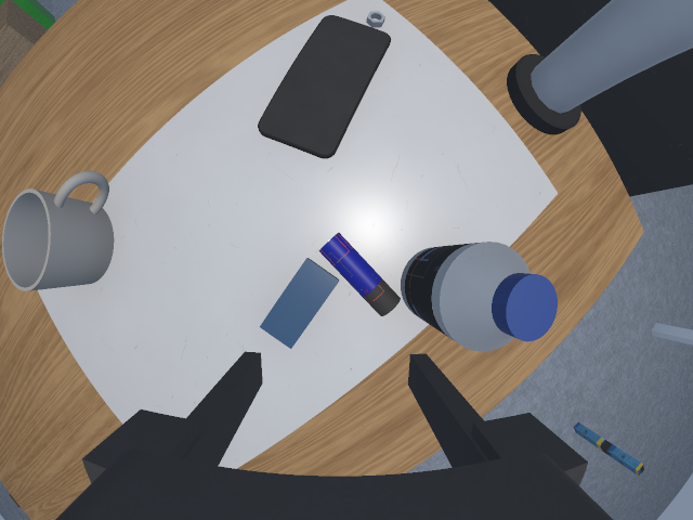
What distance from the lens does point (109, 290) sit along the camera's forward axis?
237mm

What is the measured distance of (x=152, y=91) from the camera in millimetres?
240

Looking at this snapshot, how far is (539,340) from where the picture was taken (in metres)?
0.26

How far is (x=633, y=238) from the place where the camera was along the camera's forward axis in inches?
10.64

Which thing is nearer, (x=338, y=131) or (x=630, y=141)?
(x=338, y=131)

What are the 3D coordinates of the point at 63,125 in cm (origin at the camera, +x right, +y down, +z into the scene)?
(-32.8, -15.6, 23.3)

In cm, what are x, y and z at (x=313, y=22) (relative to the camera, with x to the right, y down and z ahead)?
(-3.2, -23.4, 24.6)

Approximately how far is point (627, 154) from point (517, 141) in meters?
0.30

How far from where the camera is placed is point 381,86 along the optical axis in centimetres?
25.0

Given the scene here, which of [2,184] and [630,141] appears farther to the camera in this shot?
[630,141]

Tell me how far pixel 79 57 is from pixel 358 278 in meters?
0.44

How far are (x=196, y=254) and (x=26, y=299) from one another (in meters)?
0.26

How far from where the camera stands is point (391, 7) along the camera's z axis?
25.2 centimetres

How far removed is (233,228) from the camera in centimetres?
24.4

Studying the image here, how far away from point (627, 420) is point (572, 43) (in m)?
2.23

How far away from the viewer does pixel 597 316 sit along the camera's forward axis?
1.18 meters

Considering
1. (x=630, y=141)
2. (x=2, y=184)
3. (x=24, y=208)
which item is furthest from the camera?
(x=630, y=141)
